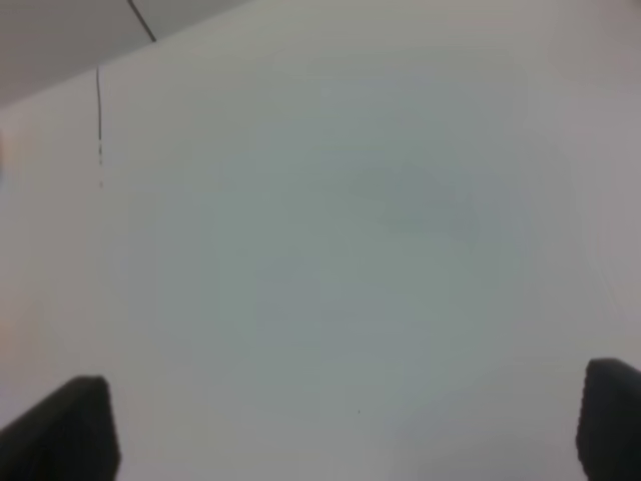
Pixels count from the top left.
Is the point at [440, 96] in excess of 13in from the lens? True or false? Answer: True
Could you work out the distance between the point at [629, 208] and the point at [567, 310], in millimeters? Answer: ~84mm
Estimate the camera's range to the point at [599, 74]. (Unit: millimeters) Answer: About 463mm.
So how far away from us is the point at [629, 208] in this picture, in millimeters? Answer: Roughly 388mm.
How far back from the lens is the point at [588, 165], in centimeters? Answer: That's 41.5cm.
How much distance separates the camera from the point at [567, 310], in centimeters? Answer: About 36.1cm.
